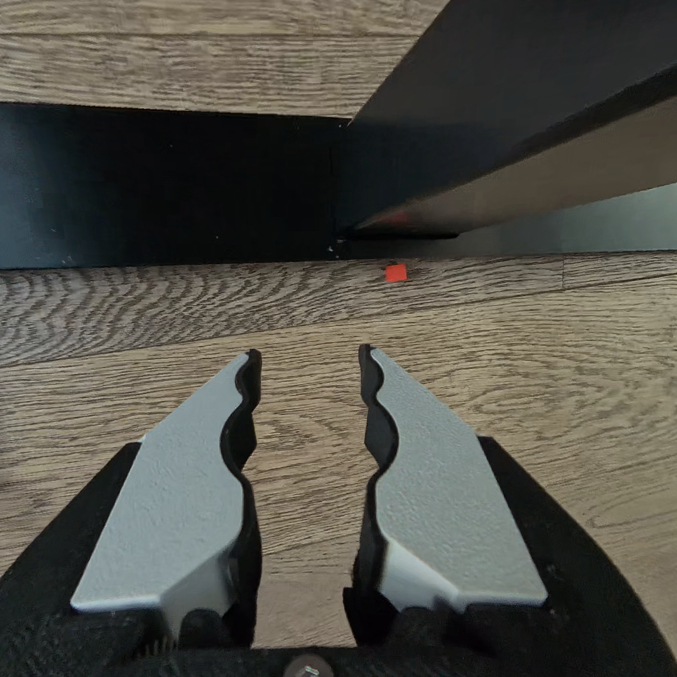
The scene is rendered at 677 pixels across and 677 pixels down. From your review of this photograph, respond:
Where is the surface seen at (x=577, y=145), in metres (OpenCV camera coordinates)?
(0.051, -0.040, 0.099)

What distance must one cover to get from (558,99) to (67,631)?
0.412ft

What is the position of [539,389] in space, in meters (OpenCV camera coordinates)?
(0.160, 0.045, 0.344)

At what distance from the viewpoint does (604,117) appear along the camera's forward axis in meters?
0.09

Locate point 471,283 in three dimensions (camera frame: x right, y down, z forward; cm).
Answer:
(9.4, -3.6, 31.7)

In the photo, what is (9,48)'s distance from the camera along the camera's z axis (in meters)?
0.23

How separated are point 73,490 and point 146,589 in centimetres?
24.6

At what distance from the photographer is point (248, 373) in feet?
0.39

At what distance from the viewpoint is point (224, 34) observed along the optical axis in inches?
10.04

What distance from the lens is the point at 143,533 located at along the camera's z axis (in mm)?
67

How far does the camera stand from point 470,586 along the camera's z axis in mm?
61

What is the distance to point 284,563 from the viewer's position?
11.66 inches

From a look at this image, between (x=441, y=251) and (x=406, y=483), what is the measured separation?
21.3 cm

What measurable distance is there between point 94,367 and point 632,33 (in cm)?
26.9

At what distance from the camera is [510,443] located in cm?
34.2

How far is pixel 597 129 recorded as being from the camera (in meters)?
0.09
